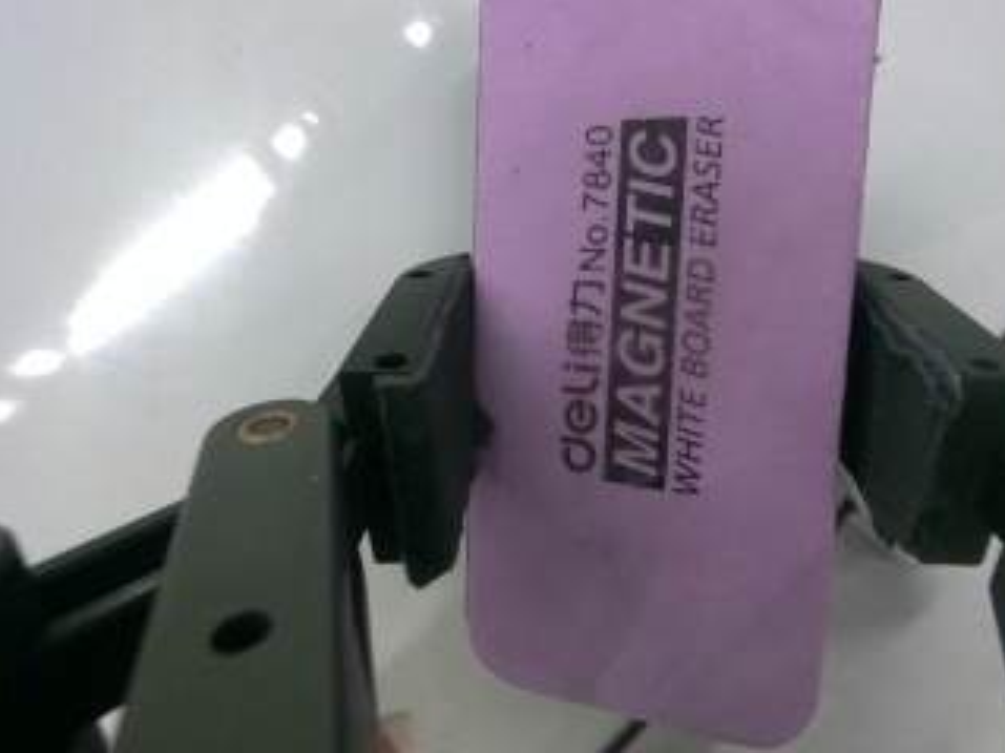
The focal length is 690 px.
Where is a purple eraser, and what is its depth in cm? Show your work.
Pixel: (675, 105)
Edges: (478, 358), (844, 372)
Apparent span = √((844 - 478)² + (372 - 358)²) = 366 px
Actual span ≈ 5.2 cm
Distance from the camera = focal length · actual span / apparent span = 690 · 5.2 / 366 = 9.8 cm
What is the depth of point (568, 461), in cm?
10.1
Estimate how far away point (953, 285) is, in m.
0.138
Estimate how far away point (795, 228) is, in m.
0.088
